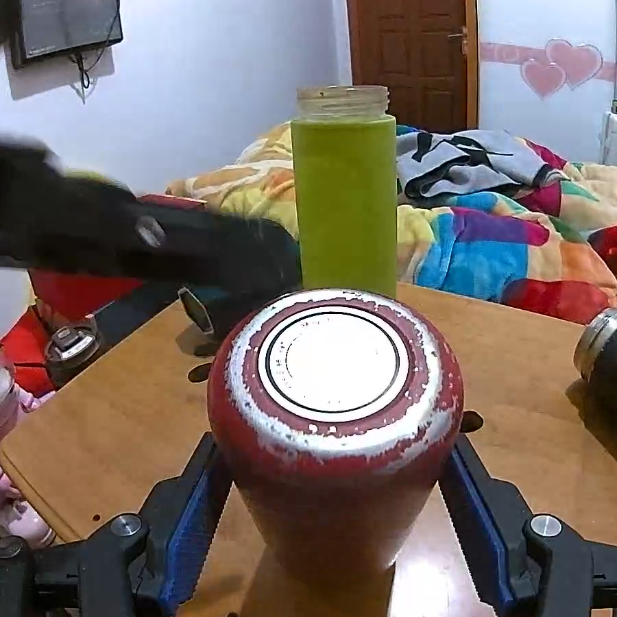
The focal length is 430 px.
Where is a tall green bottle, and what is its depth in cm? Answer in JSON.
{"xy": [343, 204], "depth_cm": 23.3}
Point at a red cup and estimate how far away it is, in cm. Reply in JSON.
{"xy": [334, 425], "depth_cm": 8.3}
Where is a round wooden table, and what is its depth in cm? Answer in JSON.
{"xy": [532, 376], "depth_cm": 27.7}
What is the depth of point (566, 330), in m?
0.321
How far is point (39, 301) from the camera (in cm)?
58.1
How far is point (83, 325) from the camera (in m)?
0.468
